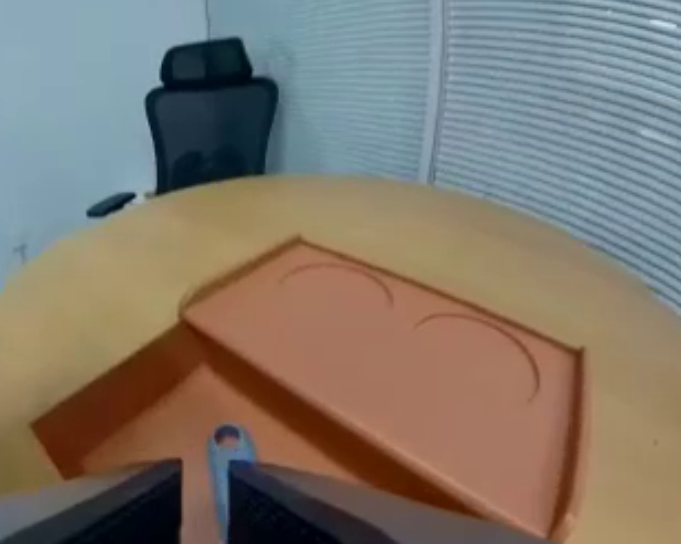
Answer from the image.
- Answer this for the image: the spot at pixel (98, 142) closer to the camera than the spot at pixel (215, 514)?
= no
- Depth to the spot at pixel (281, 100), please. Report lengths in millimeters.
= 1234
- please estimate depth for the spot at pixel (78, 155)
Report lengths in millimeters.
= 1277
- Find the depth of the spot at pixel (242, 78). Report lengths in millimeters.
= 1137
- Camera distance of the spot at pixel (202, 231), in millimeters?
= 480
